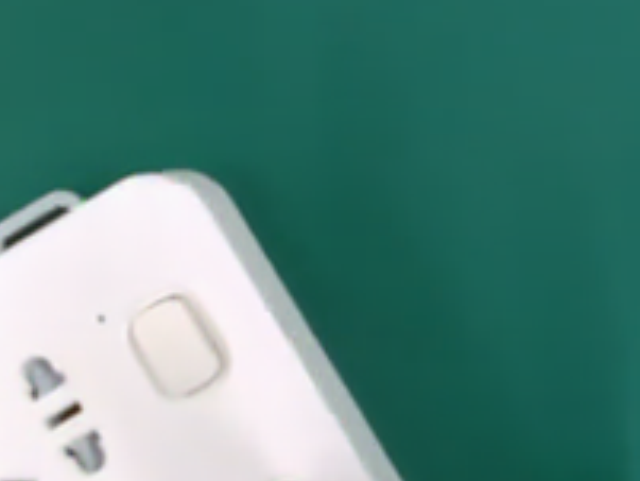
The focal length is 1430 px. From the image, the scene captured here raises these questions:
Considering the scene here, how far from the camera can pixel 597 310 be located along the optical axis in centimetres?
29.8

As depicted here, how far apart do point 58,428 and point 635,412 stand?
0.12 m

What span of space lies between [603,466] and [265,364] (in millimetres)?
75

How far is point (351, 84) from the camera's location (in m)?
0.30

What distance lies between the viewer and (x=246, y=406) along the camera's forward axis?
0.28 m

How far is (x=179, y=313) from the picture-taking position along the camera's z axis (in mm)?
284

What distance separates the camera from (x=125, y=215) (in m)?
0.28

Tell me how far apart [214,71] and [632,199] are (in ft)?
0.30

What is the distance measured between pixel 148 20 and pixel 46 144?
34 mm

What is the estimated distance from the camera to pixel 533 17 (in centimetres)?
29.7

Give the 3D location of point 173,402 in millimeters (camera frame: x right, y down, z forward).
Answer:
(-27, 31, 285)

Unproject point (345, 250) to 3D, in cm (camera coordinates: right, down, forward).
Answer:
(0.5, 0.2, 30.6)

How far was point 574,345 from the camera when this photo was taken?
0.30 m

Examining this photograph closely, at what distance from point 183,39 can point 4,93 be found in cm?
3.9

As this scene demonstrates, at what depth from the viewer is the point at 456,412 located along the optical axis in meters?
0.30

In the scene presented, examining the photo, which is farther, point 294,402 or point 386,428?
point 386,428

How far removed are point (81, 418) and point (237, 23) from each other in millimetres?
86

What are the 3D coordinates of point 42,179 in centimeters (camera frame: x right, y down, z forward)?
(-5.8, -1.3, 31.5)

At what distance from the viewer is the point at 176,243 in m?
0.28
